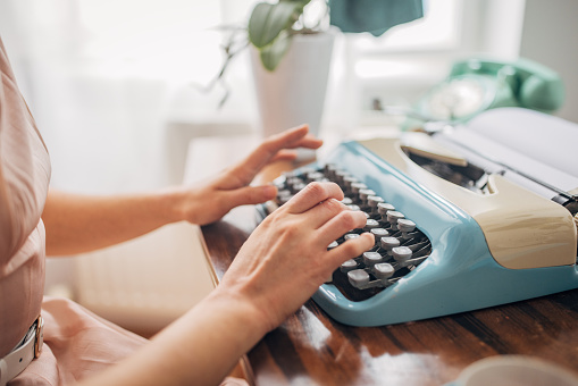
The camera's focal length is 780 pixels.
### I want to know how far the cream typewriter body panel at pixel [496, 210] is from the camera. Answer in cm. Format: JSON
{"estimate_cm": 81.1}

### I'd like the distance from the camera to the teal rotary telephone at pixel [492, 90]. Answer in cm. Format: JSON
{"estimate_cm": 135.4}

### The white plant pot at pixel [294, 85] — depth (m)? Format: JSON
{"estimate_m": 1.241}

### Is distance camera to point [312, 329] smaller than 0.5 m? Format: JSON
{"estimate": false}

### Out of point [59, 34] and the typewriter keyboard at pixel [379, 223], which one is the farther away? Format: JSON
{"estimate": "point [59, 34]"}

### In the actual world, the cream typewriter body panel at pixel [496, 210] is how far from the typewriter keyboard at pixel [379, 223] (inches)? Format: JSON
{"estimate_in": 5.7}

